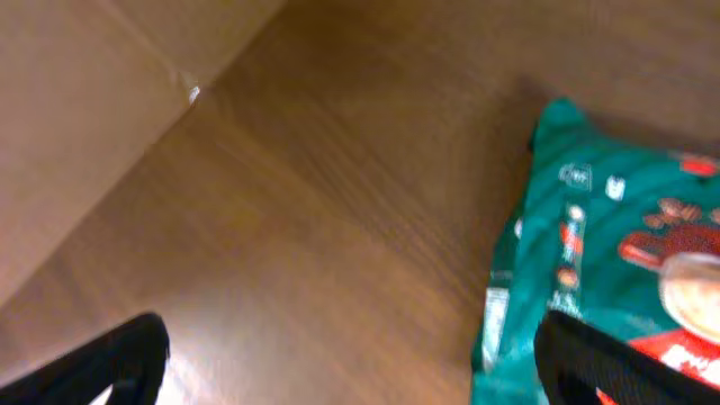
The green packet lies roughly 180 mm from the fingertips.
